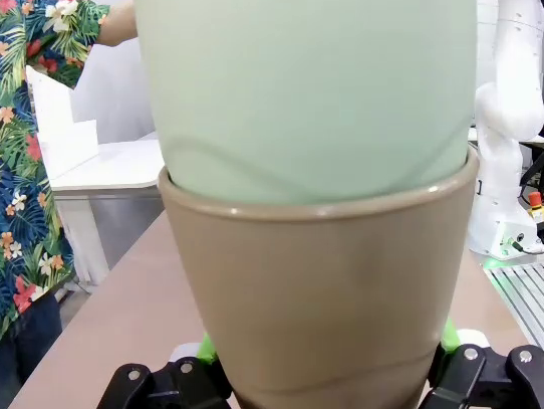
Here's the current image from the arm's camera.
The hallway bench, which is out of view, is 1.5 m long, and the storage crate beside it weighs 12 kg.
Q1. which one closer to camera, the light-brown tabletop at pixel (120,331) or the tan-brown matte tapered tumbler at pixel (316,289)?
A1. the tan-brown matte tapered tumbler

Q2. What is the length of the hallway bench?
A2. 1.5 m

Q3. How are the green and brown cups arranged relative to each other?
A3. Stacked, green inside brown

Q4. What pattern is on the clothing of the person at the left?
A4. It has a tropical print of flowers and leaves.

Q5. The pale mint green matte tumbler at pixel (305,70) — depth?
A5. 2.0 inches

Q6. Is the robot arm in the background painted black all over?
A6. No, the robot arm in the background is white.

